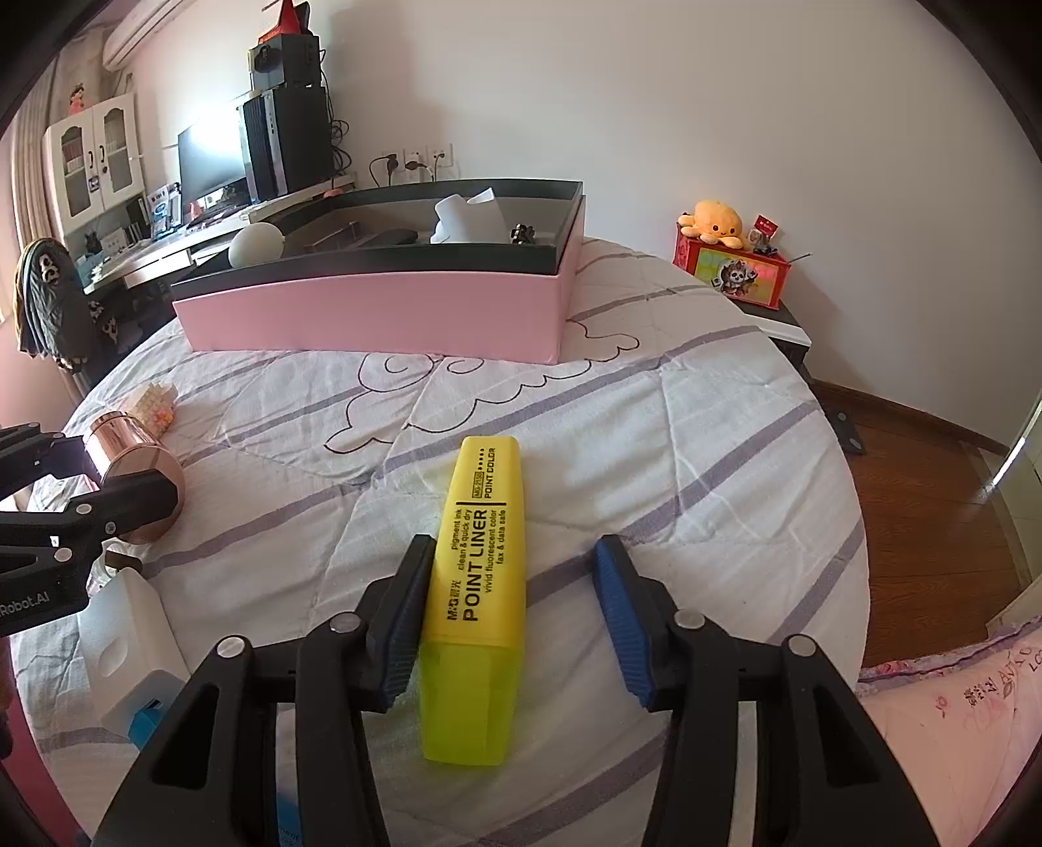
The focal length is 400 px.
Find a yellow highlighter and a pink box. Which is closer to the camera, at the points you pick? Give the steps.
Yellow highlighter: at (472, 645), depth: about 8.1 cm
Pink box: at (450, 313), depth: about 18.3 cm
Depths: 8.1 < 18.3
Closer to the camera: yellow highlighter
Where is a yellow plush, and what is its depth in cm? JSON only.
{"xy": [714, 221], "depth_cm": 86.4}
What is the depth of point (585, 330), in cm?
21.3
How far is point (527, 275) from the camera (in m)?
0.163
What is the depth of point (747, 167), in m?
0.855
